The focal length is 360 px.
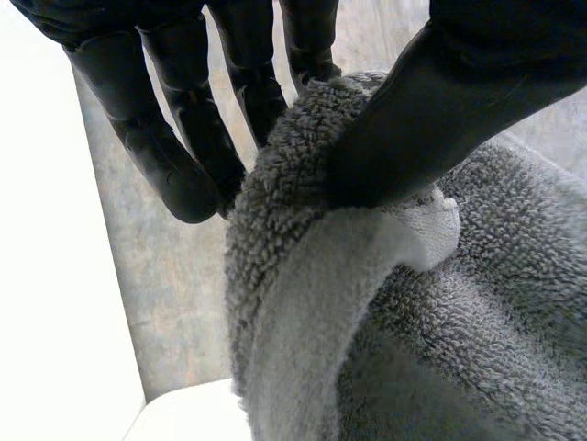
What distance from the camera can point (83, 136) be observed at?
0.623 meters

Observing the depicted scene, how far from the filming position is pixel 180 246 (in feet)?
2.165

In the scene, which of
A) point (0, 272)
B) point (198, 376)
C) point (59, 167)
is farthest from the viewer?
point (198, 376)

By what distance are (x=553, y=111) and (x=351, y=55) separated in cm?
40.4

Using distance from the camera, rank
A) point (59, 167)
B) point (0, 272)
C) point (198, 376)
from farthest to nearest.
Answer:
point (198, 376)
point (59, 167)
point (0, 272)

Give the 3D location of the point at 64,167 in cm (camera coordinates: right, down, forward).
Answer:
(-35.7, -8.7, 55.5)

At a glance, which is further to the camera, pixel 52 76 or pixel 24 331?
pixel 52 76

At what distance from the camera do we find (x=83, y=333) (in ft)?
1.697

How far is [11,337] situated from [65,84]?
425 mm

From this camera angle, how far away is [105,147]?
0.640 m

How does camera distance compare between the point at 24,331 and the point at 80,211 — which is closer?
the point at 24,331

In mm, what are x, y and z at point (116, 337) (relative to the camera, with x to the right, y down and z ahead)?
(-301, 193, 606)

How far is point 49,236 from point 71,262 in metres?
0.054

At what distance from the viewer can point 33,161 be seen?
0.485m

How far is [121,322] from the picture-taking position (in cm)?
63.0

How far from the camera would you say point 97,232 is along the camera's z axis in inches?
24.18

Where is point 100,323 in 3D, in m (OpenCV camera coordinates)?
(-0.307, 0.159, 0.566)

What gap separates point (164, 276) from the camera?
660 millimetres

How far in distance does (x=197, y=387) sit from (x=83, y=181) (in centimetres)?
41.7

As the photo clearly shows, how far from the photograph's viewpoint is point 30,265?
1.463 ft

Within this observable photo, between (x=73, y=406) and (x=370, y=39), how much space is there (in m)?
0.739

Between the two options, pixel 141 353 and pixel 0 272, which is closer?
pixel 0 272

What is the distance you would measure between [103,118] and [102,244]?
223 mm
